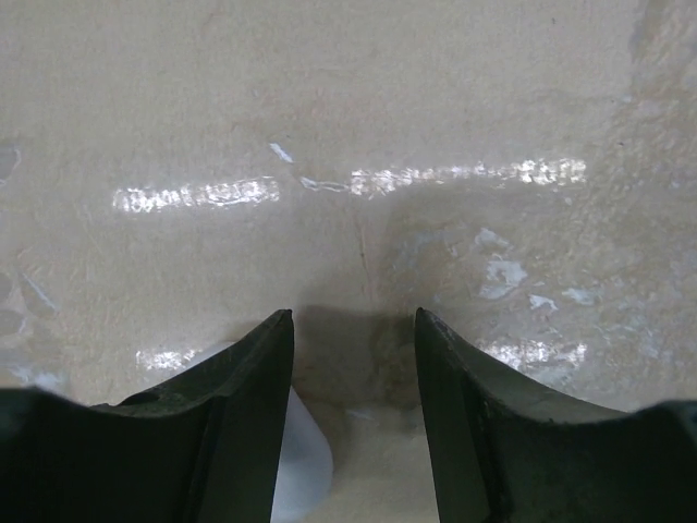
At what distance from the camera does the spot at pixel column 503, row 229 appear, in m? Round it. around 0.15 m
Camera distance of the spot at pixel column 329, row 432, in m? Round it. around 0.16 m
Could you work out the distance between the spot at pixel column 329, row 432 and the spot at pixel column 399, row 434, in m? Round it. around 0.03 m
If I'm looking through this camera, how far away is the spot at pixel column 440, row 44, in m? Round it. around 0.14 m
Guess how far the spot at pixel column 399, row 434 is from the lens. Give it in m. Round it. around 0.16 m
What's the depth to the spot at pixel column 285, row 105, in m? Round it. around 0.15 m
